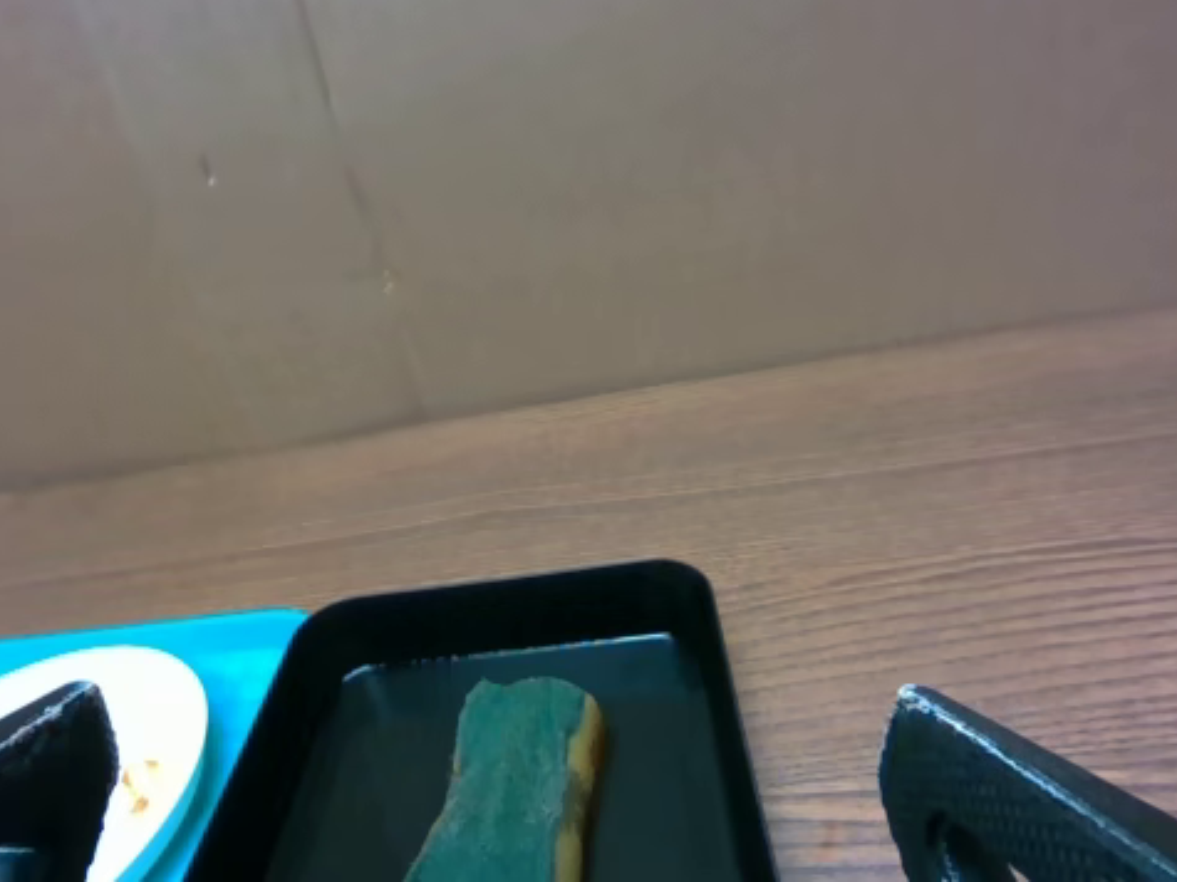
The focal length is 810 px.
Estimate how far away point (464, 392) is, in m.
0.64
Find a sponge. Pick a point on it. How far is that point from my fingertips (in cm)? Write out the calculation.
Where the fingertips would meet: pixel (491, 727), depth: about 9.5 cm
Sponge: pixel (531, 729), depth: about 29.8 cm
Ahead = object depth - fingertip depth = 29.8 - 9.5 = 20.3 cm
Right of the fingertips: about 1.4 cm
Down from the fingertips: about 7.5 cm
Straight-line distance = sqrt(ahead^2 + right^2 + down^2) = sqrt(20.3^2 + 1.4^2 + 7.5^2) = 21.7 cm
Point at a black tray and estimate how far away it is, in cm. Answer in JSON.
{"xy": [333, 796], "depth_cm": 32.1}
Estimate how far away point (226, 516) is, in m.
0.58
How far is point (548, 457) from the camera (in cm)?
55.8
